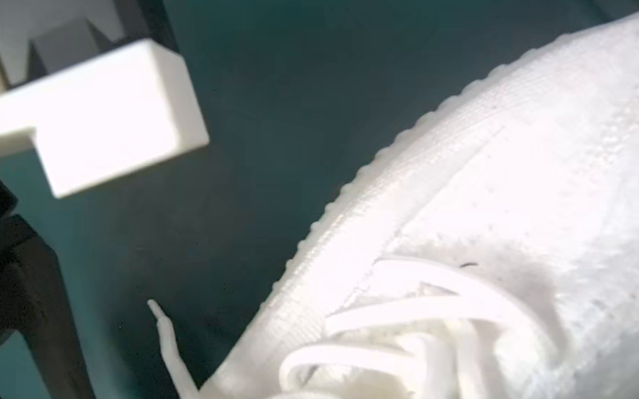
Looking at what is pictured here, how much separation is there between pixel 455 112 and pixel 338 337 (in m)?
0.07

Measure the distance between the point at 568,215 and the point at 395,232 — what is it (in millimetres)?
36

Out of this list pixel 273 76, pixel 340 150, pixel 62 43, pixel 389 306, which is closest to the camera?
pixel 62 43

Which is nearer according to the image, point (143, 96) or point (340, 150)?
point (143, 96)

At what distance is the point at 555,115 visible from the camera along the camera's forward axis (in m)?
0.13

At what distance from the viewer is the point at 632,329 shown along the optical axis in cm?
10.8

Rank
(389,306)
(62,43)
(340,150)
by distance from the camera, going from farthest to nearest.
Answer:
(340,150) → (389,306) → (62,43)

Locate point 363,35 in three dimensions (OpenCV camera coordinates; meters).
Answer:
(0.016, -0.064, 0.220)

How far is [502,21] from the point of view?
8.00 inches

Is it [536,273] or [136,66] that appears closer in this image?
[136,66]

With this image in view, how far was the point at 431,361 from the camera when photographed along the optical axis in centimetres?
10.0

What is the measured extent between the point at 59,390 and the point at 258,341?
0.186 feet

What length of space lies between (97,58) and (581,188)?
10.7cm

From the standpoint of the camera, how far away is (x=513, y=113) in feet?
0.45

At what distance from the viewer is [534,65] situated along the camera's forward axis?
0.480 ft

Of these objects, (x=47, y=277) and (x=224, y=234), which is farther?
(x=224, y=234)

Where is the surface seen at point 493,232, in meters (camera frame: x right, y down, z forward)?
(0.038, 0.008, 0.121)

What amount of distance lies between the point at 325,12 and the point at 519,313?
0.546 feet

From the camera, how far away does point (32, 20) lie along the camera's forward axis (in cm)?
8.3

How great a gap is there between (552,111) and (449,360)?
0.07 metres

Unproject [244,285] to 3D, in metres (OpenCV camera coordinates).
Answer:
(-0.031, 0.033, 0.193)

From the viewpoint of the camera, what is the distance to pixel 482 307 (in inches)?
4.15

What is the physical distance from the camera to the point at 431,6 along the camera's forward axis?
21.5 centimetres
